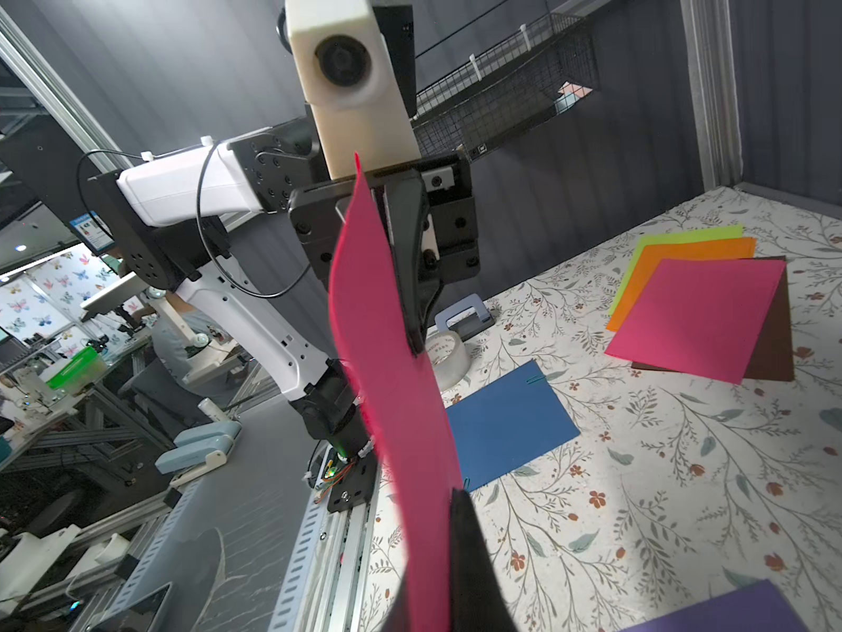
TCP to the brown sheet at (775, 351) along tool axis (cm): 25.7
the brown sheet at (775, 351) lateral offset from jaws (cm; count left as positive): -34.0
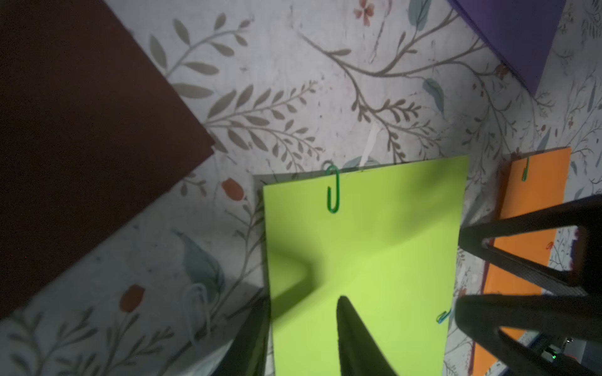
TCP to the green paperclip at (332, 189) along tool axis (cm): 2.7
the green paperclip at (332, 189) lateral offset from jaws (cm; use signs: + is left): -1.5
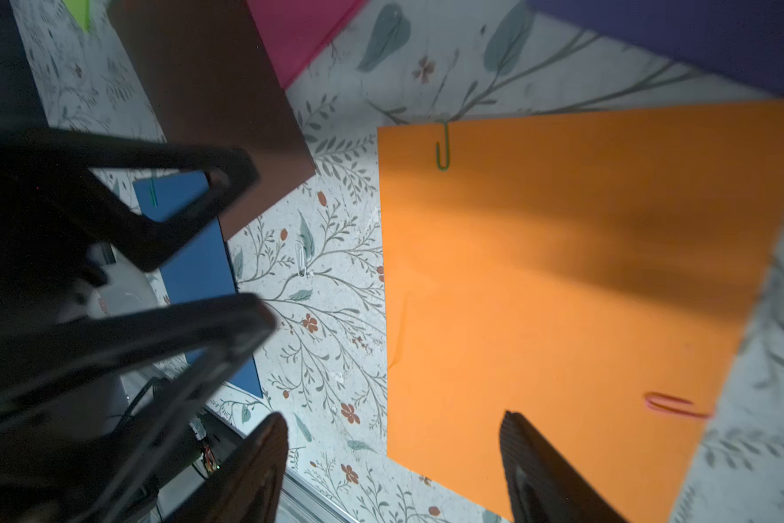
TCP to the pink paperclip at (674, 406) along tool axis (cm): 2.4
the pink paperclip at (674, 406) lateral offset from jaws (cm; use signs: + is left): -11.5
